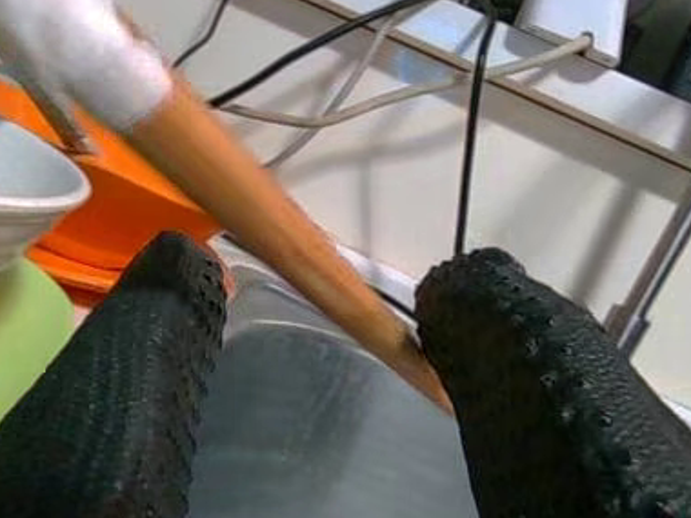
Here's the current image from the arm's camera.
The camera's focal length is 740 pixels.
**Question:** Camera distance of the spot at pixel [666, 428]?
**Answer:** About 0.068 m

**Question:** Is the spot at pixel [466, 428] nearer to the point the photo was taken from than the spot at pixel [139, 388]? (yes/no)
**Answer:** No

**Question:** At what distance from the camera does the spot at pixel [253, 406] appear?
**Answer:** About 0.449 m

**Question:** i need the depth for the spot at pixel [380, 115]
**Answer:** About 0.578 m

